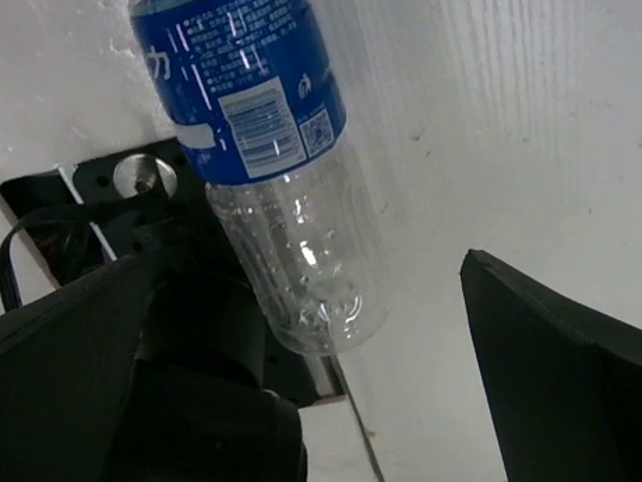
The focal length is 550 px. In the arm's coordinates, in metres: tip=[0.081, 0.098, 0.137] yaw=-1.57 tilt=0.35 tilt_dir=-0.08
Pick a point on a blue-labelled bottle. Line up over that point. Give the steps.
Blue-labelled bottle: pixel (222, 13)
Going straight down, the gripper lands at: (303, 170)
Offset right in the picture ≈ -0.023 m
Offset up in the picture ≈ 0.055 m
Picture right, in the arm's axes = (cos(yaw), sin(yaw)) = (cos(-1.57), sin(-1.57)) = (0.001, -1.000)
Picture up, in the arm's axes = (-sin(yaw), cos(yaw)) = (1.000, 0.001)
Move = offset right · picture right + offset up · picture up = -0.023 · (0.001, -1.000) + 0.055 · (1.000, 0.001) = (0.055, 0.023) m
New position = tip + move = (0.081, 0.098) + (0.055, 0.023) = (0.136, 0.121) m
Distance to move = √(0.055² + 0.023²) = 0.060 m
Already lined up (within 0.02 m)? 0.060 ≥ 0.02, so no
